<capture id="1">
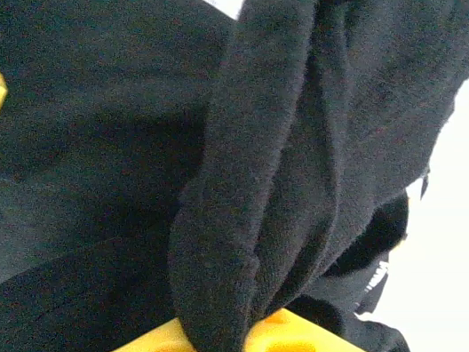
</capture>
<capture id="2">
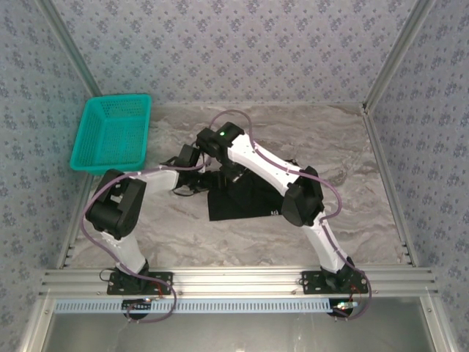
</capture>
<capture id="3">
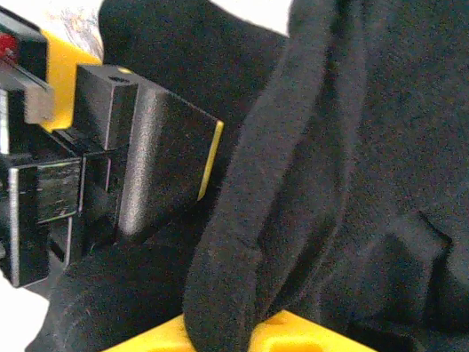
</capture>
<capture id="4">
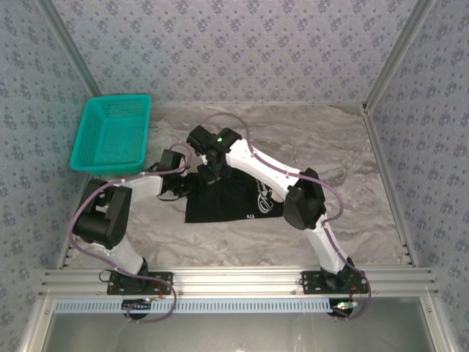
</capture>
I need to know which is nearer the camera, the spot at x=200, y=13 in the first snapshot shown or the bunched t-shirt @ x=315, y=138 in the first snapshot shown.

That would be the bunched t-shirt @ x=315, y=138 in the first snapshot shown.

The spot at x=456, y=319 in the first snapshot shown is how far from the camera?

Depth: 43.5 cm.

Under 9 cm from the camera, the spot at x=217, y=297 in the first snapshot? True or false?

true

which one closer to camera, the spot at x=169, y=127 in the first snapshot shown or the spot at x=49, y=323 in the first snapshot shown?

The spot at x=49, y=323 in the first snapshot shown is the nearer one.

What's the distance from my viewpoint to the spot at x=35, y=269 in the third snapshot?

About 10.0 cm.

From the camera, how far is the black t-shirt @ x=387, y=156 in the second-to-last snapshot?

The black t-shirt @ x=387, y=156 in the second-to-last snapshot sits about 9.1 cm away.

